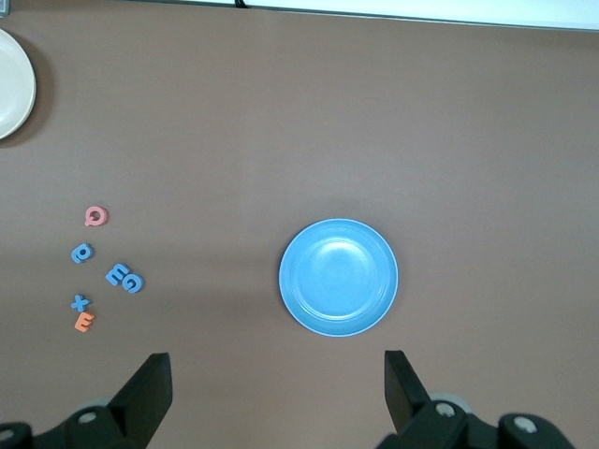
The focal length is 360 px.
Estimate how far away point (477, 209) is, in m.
0.619
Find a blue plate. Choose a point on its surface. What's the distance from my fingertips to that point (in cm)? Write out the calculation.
Where the fingertips would meet: at (277, 357), depth ≈ 16.4 cm
Blue plate: at (338, 273), depth ≈ 61.8 cm
Forward = object depth − fingertip depth = 61.8 − 16.4 = 45.4 cm
Right of the fingertips ≈ 7.3 cm
Down from the fingertips ≈ 2.1 cm
Total distance = √(forward² + right² + down²) = √(45.4² + 7.3² + 2.1²) = 46.0 cm
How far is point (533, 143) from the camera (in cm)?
61.5
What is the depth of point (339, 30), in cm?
60.8
